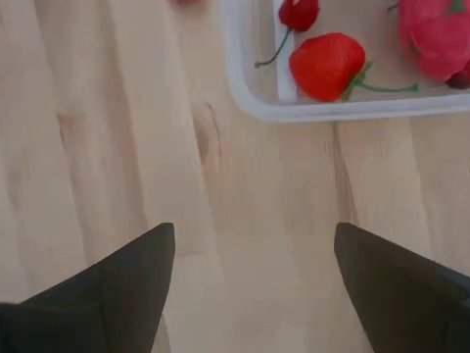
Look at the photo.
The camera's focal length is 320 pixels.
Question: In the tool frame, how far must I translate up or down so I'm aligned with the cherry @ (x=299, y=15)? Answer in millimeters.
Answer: Up 81 mm

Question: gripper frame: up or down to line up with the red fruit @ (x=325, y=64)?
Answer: Up

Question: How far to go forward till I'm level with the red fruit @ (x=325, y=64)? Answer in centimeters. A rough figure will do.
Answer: 9 cm

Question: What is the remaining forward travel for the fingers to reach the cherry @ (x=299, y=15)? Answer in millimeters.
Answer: 118 mm

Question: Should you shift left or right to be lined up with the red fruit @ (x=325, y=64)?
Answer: Right

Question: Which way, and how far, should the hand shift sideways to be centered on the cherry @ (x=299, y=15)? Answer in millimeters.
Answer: Right 31 mm

